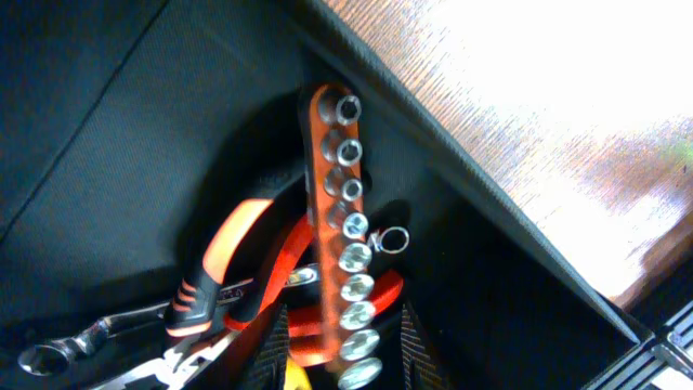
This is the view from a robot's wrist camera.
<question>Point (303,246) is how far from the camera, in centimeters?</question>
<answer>Approximately 14.2 centimeters.</answer>
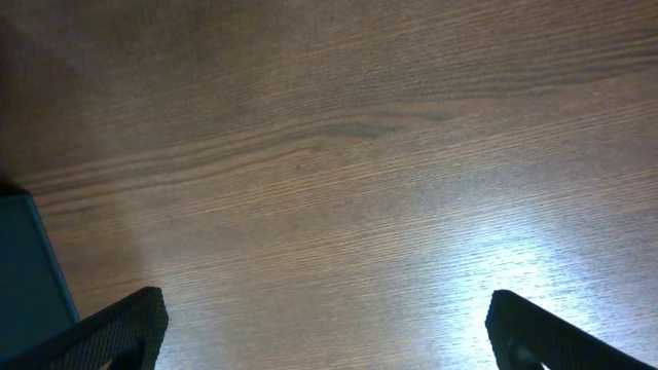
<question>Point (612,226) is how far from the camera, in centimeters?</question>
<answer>Approximately 25.1 centimeters.</answer>
